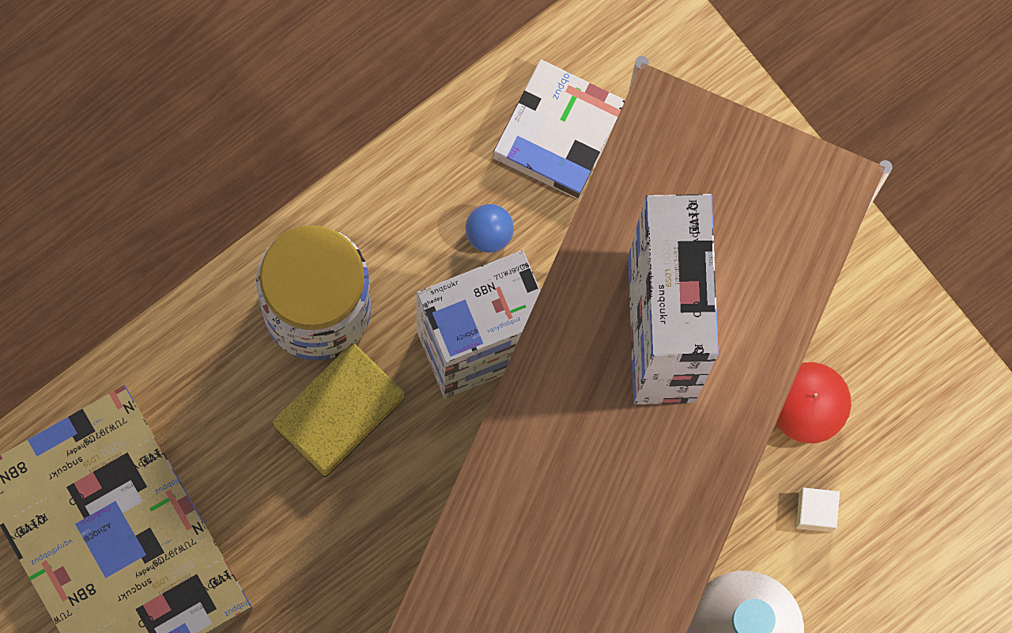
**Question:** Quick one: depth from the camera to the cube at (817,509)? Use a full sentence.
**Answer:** By my estimate, the cube at (817,509) is 2.70 meters from the camera.

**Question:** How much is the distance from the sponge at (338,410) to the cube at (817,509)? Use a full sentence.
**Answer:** Taking depth into account, the sponge at (338,410) and the cube at (817,509) are 0.39 meters apart.

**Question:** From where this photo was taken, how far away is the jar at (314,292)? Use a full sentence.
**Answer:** The picture puts the jar at (314,292) at a depth of 2.62 meters.

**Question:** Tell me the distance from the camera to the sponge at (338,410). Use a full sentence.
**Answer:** The camera depth at the sponge at (338,410) is 2.71 meters.

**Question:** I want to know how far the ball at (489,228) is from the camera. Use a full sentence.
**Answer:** The distance between the lens and the ball at (489,228) is 2.73 meters.

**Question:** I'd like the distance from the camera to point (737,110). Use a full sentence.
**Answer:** From the lens, point (737,110) is about 2.06 meters away.

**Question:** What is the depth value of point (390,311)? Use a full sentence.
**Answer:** The camera sees point (390,311) at a depth of 2.75 meters.

